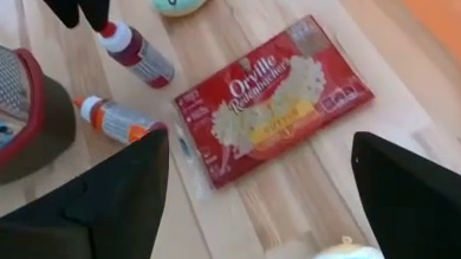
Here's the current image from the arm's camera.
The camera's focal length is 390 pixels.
<question>how far is the popcorn packet off the gripper centerline, left or right?</question>
<answer>Right: 4.8 cm</answer>
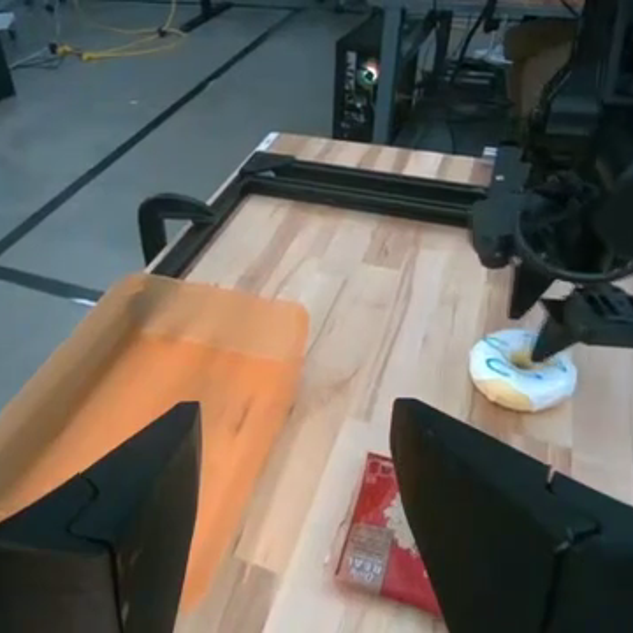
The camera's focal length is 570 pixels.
<question>how far is the donut off the gripper centerline, left or right?</question>
<answer>Right: 20.9 cm</answer>
